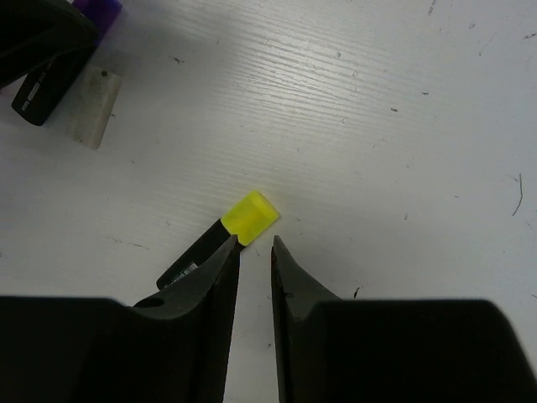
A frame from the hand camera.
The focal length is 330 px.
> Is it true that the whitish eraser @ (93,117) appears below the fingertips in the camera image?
no
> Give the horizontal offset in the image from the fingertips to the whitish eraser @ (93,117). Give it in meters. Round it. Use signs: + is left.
0.12
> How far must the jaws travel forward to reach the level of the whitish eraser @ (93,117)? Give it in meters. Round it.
0.11
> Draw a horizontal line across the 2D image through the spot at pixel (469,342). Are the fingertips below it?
no
